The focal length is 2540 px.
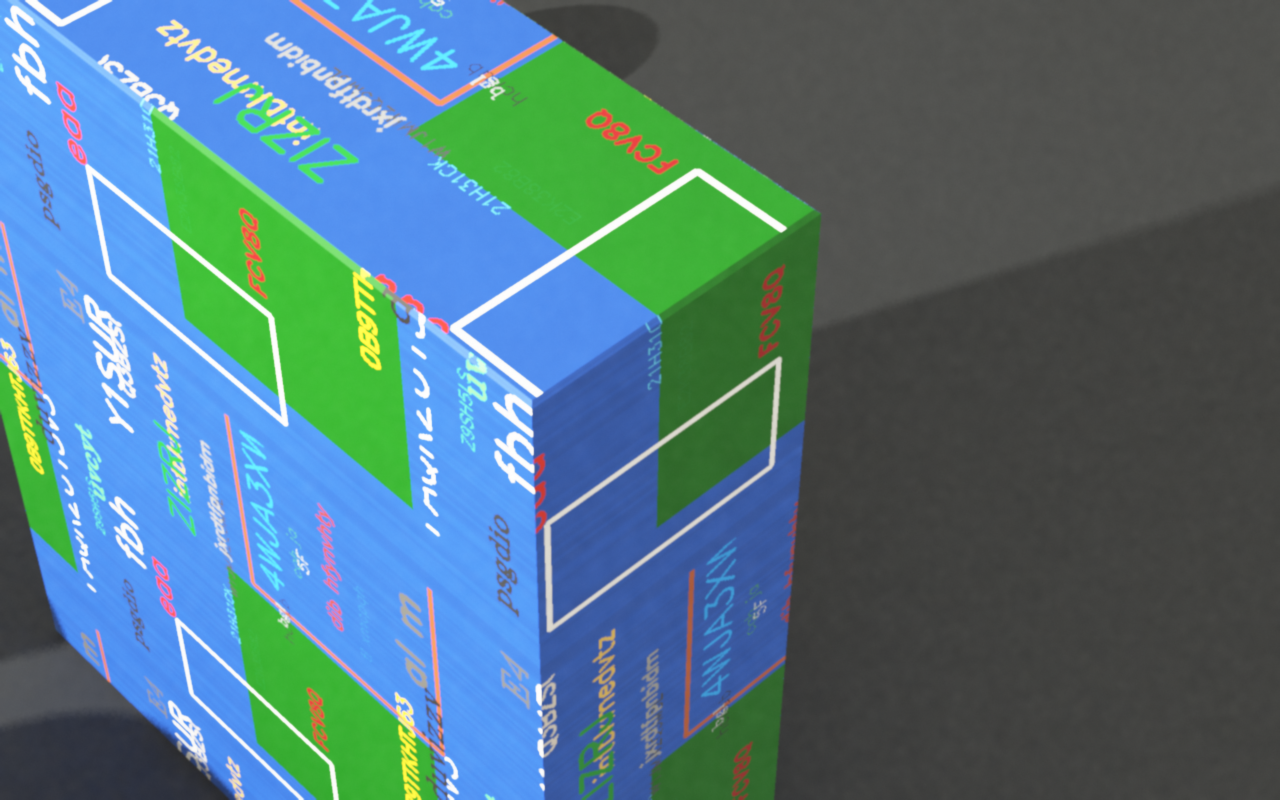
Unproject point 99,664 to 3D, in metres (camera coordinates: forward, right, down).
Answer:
(0.574, -0.122, 0.060)

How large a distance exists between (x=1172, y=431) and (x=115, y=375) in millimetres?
281

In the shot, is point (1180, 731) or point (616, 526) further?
point (1180, 731)

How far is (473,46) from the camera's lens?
0.410 metres

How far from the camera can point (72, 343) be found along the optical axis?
47.9cm

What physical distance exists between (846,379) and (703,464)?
24.8 centimetres

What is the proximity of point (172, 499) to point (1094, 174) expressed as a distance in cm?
31.5

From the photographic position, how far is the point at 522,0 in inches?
29.57

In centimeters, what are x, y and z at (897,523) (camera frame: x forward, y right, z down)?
(61.2, 6.2, 3.0)

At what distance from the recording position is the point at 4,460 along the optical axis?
623 mm

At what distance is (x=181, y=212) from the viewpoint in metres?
0.410

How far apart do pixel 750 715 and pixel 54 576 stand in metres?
0.181

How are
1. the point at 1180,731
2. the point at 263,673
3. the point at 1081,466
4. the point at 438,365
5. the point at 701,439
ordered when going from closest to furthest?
the point at 438,365
the point at 701,439
the point at 263,673
the point at 1180,731
the point at 1081,466

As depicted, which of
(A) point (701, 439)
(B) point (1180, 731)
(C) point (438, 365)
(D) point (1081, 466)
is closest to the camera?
(C) point (438, 365)

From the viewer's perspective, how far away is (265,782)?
529 mm

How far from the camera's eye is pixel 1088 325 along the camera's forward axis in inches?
25.94

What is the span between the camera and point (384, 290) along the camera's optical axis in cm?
37.1

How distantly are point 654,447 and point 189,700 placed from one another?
19.0 cm

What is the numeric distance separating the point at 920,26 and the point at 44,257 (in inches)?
13.66

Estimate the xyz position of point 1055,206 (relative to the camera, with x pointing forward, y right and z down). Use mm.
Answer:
(690, 113, -53)

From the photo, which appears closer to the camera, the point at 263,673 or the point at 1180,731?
the point at 263,673

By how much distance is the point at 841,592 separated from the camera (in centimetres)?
59.7
